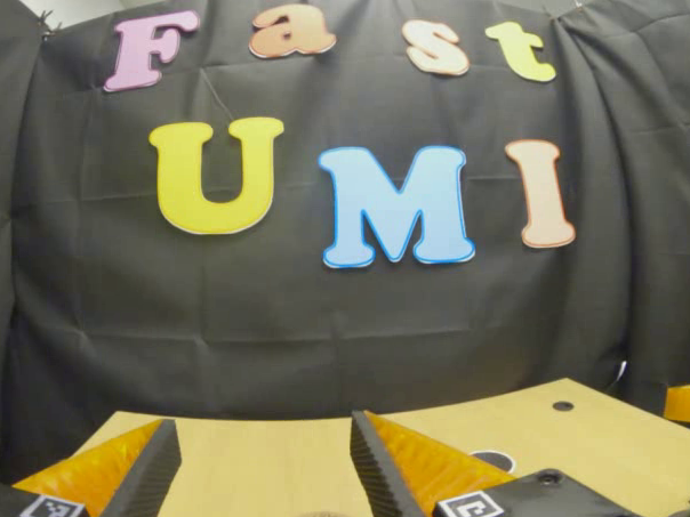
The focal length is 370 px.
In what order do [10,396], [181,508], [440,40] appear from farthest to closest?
[440,40], [10,396], [181,508]

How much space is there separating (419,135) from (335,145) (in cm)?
29.9

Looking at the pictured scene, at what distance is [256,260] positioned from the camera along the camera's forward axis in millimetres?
1021

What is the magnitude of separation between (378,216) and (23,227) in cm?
118.8

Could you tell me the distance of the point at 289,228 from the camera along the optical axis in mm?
1042

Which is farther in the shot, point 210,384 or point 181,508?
point 210,384

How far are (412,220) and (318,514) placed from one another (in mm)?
902

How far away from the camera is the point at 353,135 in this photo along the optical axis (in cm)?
110.1

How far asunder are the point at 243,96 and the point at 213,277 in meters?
0.67

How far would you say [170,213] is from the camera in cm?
98.7

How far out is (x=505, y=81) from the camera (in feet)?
3.93

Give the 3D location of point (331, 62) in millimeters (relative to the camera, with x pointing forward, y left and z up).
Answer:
(1098, 11, 764)

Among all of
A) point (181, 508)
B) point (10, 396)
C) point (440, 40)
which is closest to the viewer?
point (181, 508)

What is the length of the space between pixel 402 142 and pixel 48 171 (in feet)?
3.96

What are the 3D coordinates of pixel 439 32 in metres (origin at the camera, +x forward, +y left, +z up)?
(1.189, -0.441, 1.016)

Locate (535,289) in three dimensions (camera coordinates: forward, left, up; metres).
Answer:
(1.149, -0.667, -0.119)

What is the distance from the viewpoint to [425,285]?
1.08 m

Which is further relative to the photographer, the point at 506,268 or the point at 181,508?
the point at 506,268

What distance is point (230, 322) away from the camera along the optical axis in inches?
39.34

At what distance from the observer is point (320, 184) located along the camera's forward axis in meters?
1.07

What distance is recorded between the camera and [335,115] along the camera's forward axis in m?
1.09

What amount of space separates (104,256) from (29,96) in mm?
849

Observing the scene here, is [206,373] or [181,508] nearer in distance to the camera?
[181,508]
